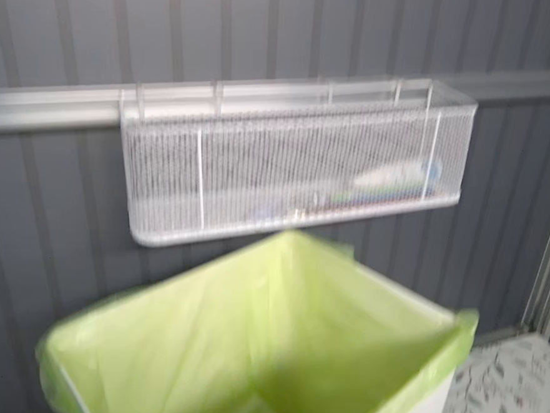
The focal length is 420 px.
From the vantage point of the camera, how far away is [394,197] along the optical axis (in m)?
0.500

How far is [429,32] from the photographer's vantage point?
0.571 metres

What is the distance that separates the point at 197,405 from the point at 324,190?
267 mm

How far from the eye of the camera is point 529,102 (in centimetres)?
68.7

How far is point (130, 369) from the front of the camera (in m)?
0.387

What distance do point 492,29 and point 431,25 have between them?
10.4 cm

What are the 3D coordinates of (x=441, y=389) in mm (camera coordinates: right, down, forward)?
(135, 141, 358)

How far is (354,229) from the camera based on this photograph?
65.9 centimetres

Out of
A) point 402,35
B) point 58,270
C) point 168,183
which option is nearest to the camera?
point 168,183

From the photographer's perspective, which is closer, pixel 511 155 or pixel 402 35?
pixel 402 35

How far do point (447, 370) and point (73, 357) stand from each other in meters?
0.301

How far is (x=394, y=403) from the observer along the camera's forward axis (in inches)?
11.59

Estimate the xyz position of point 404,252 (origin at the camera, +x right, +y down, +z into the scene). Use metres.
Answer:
(0.212, 0.072, 0.718)

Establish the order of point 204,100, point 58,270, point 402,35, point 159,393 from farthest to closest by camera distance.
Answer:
point 402,35, point 58,270, point 204,100, point 159,393

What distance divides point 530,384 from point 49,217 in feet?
2.604

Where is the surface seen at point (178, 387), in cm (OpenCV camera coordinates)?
(-10.4, 17.9, 44.1)

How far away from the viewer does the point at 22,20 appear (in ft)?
1.300

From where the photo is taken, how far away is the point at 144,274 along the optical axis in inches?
21.73

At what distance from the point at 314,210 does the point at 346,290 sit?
0.280ft

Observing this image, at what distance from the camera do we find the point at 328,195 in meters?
0.482

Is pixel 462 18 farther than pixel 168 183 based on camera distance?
Yes

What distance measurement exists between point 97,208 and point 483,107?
0.569 m
